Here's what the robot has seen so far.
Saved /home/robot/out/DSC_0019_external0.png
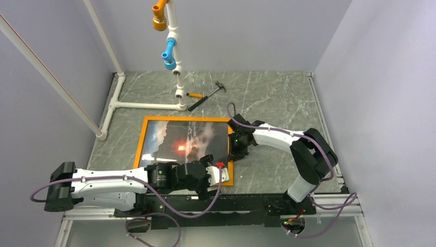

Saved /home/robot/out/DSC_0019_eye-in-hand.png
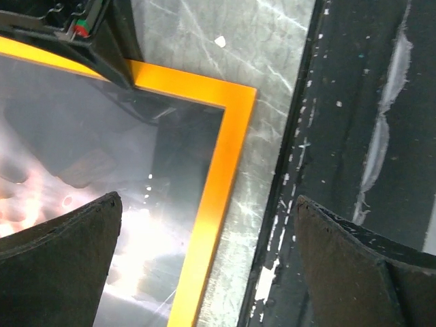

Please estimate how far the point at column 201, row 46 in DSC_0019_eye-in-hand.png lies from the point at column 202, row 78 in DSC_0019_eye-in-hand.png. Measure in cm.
3.1 cm.
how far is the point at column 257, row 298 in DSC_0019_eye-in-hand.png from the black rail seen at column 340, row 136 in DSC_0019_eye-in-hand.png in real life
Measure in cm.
15.5 cm.
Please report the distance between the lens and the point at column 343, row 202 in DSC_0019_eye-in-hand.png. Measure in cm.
24.0 cm.
